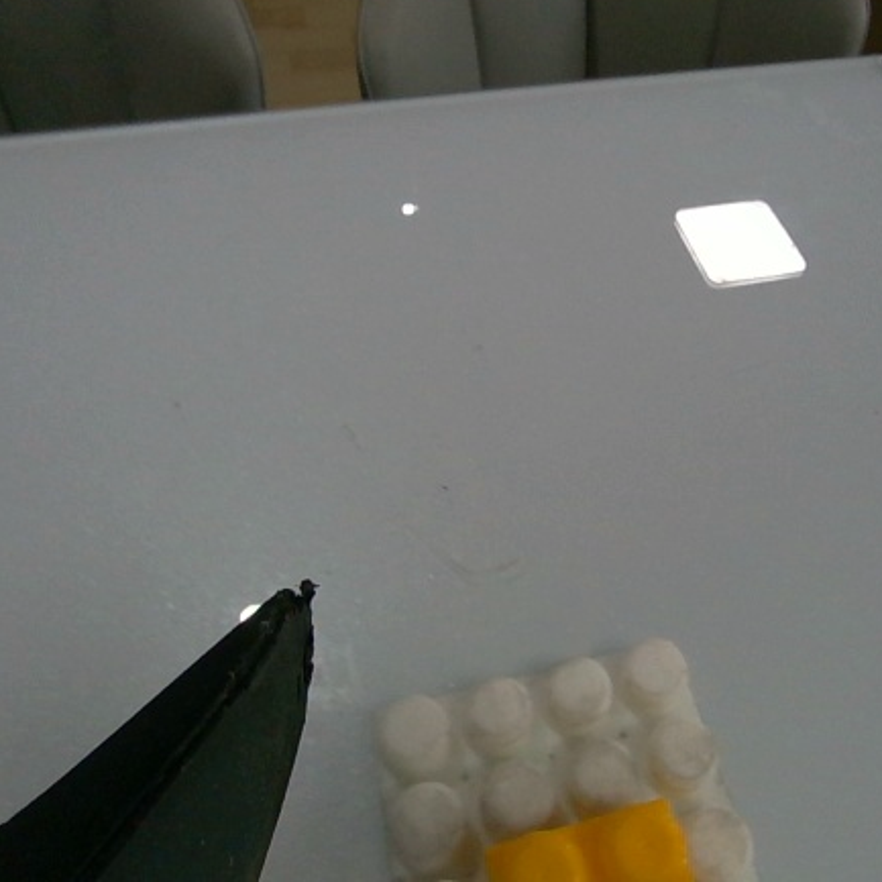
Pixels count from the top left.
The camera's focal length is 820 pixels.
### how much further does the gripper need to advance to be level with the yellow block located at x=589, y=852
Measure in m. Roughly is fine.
0.07m

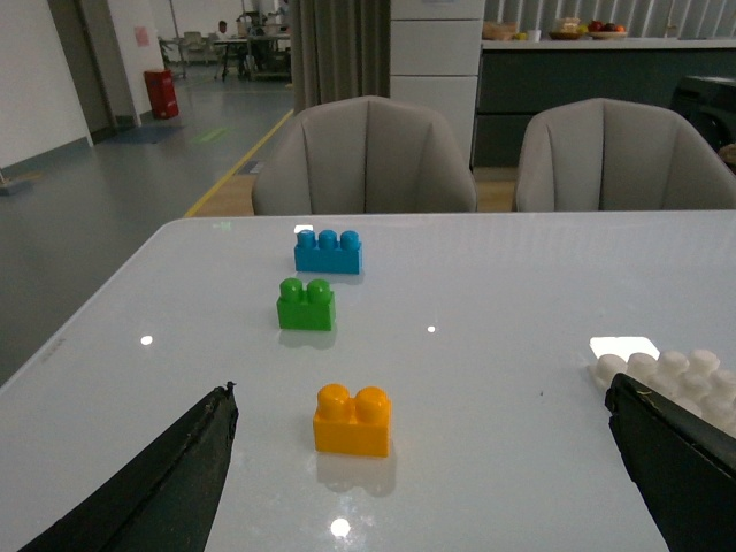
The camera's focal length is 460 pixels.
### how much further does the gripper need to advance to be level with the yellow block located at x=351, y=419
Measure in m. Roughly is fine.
0.19m

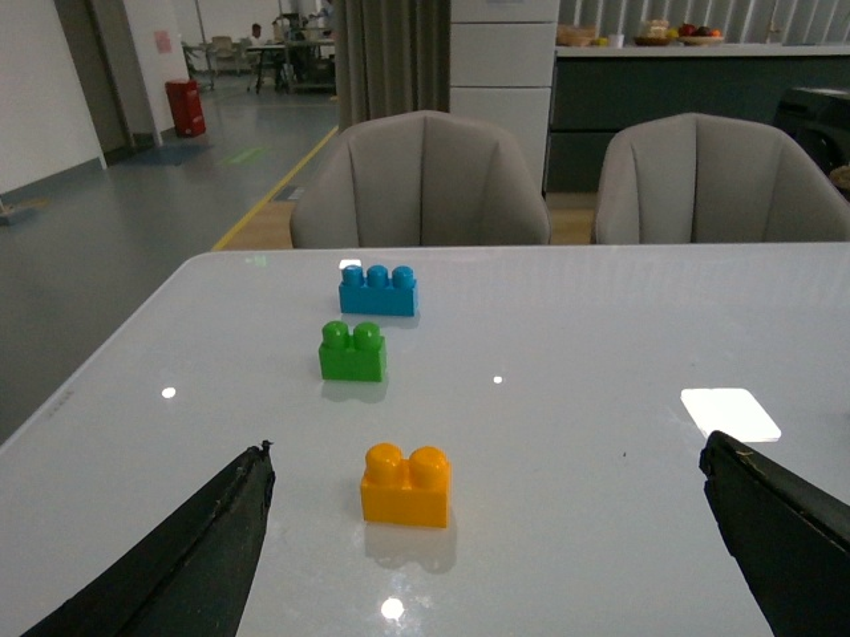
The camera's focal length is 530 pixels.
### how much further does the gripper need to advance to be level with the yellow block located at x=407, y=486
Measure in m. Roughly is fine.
0.19m

